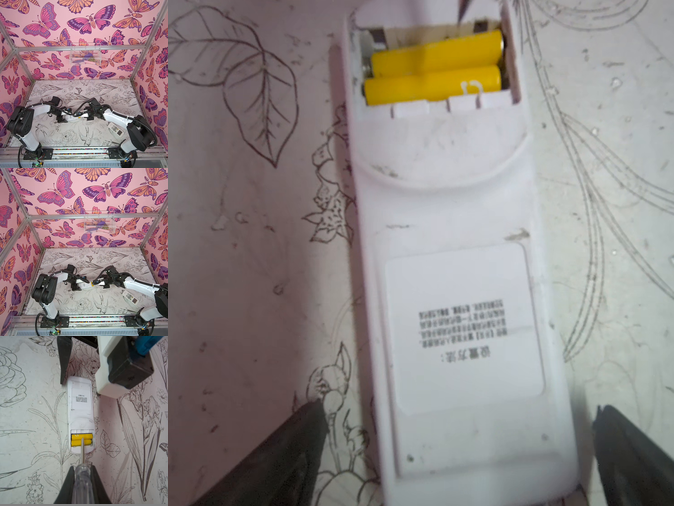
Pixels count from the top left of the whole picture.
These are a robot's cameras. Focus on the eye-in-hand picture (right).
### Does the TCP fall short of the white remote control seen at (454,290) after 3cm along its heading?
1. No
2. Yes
1. No

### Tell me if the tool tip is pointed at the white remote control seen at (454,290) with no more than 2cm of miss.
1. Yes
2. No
2. No

